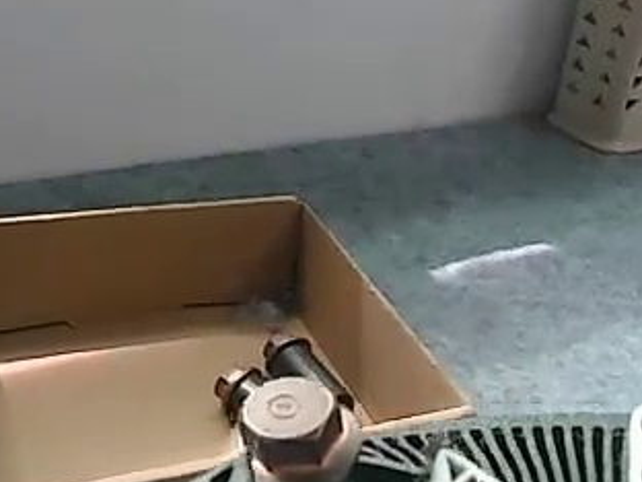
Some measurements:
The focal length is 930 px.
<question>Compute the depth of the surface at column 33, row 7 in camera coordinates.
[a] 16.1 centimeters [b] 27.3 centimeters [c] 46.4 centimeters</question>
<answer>[c]</answer>
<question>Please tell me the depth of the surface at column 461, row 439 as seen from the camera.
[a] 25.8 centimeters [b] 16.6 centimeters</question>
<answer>[b]</answer>
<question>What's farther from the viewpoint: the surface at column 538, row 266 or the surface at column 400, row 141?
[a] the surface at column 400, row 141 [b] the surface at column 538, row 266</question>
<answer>[a]</answer>
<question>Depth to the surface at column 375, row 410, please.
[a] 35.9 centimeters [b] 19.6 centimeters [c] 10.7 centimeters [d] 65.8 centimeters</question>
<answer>[a]</answer>
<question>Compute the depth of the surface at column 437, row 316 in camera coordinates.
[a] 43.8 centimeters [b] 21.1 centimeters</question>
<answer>[a]</answer>
